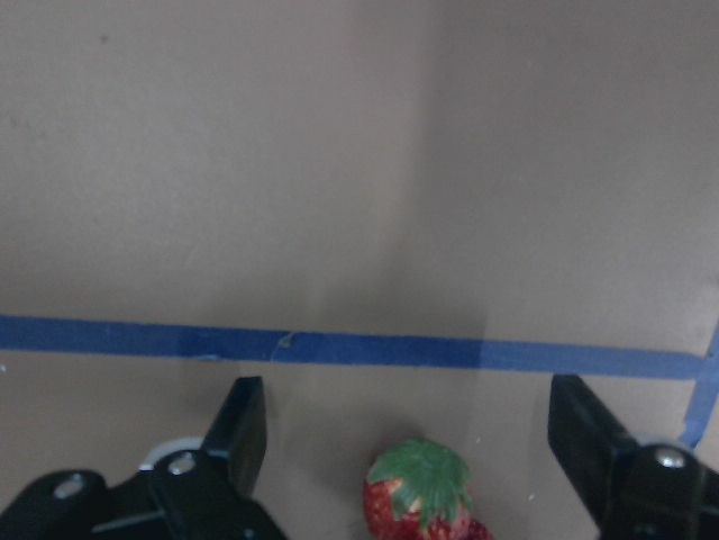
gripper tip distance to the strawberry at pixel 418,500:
3.0cm
